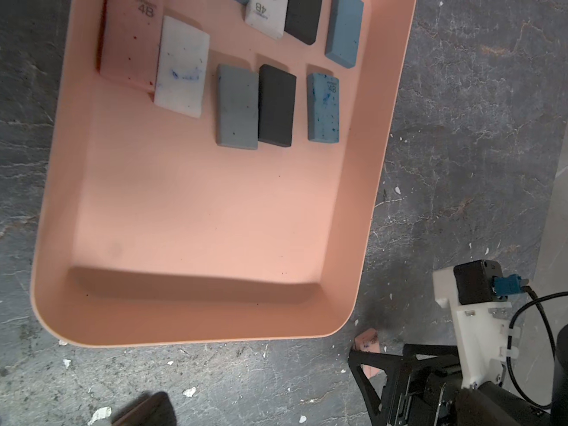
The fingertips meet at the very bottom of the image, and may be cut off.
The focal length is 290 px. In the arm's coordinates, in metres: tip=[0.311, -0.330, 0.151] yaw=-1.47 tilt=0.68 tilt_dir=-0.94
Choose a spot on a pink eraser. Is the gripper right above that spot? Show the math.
Pink eraser: at (132, 33)
Spot straight below the gripper: (214, 307)
Gap right in the image ≈ -0.034 m
Gap up in the image ≈ 0.144 m
Image right, in the arm's axes = (cos(yaw), sin(yaw)) = (cos(-1.47), sin(-1.47)) = (0.101, -0.995)
Image up, in the arm's axes = (-sin(yaw), cos(yaw)) = (0.995, 0.101)
Move = gap right × image right + gap up × image up = -0.034 × (0.101, -0.995) + 0.144 × (0.995, 0.101) = (0.140, 0.048) m
Target = tip + move = (0.311, -0.330) + (0.140, 0.048) = (0.451, -0.282) m
Distance to move = √(0.140² + 0.048²) = 0.148 m
Lined up (within 0.02 m)? 0.148 ≥ 0.02, so no
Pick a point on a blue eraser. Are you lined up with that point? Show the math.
Blue eraser: at (322, 85)
Spot straight below the gripper: (214, 307)
Gap right in the image ≈ 0.083 m
Gap up in the image ≈ 0.142 m
Image right, in the arm's axes = (cos(yaw), sin(yaw)) = (cos(-1.47), sin(-1.47)) = (0.101, -0.995)
Image up, in the arm's axes = (-sin(yaw), cos(yaw)) = (0.995, 0.101)
Move = gap right × image right + gap up × image up = 0.083 × (0.101, -0.995) + 0.142 × (0.995, 0.101) = (0.150, -0.068) m
Target = tip + move = (0.311, -0.330) + (0.150, -0.068) = (0.461, -0.398) m
Distance to move = √(0.150² + (-0.068)²) = 0.165 m
Lined up (within 0.02 m)? 0.165 ≥ 0.02, so no
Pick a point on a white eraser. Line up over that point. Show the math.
White eraser: at (184, 47)
Spot straight below the gripper: (214, 307)
Gap right in the image ≈ -0.010 m
Gap up in the image ≈ 0.144 m
Image right, in the arm's axes = (cos(yaw), sin(yaw)) = (cos(-1.47), sin(-1.47)) = (0.101, -0.995)
Image up, in the arm's axes = (-sin(yaw), cos(yaw)) = (0.995, 0.101)
Move = gap right × image right + gap up × image up = -0.010 × (0.101, -0.995) + 0.144 × (0.995, 0.101) = (0.142, 0.024) m
Target = tip + move = (0.311, -0.330) + (0.142, 0.024) = (0.453, -0.306) m
Distance to move = √(0.142² + 0.024²) = 0.144 m
Lined up already (within 0.02 m)? 0.144 ≥ 0.02, so no
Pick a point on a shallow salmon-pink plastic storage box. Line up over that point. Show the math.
Shallow salmon-pink plastic storage box: at (198, 240)
Spot straight below the gripper: (214, 307)
Gap right in the image ≈ -0.005 m
Gap up in the image ≈ 0.041 m
Image right, in the arm's axes = (cos(yaw), sin(yaw)) = (cos(-1.47), sin(-1.47)) = (0.101, -0.995)
Image up, in the arm's axes = (-sin(yaw), cos(yaw)) = (0.995, 0.101)
Move = gap right × image right + gap up × image up = -0.005 × (0.101, -0.995) + 0.041 × (0.995, 0.101) = (0.040, 0.009) m
Target = tip + move = (0.311, -0.330) + (0.040, 0.009) = (0.351, -0.321) m
Distance to move = √(0.040² + 0.009²) = 0.041 m
Lined up already (within 0.02 m)? 0.041 ≥ 0.02, so no
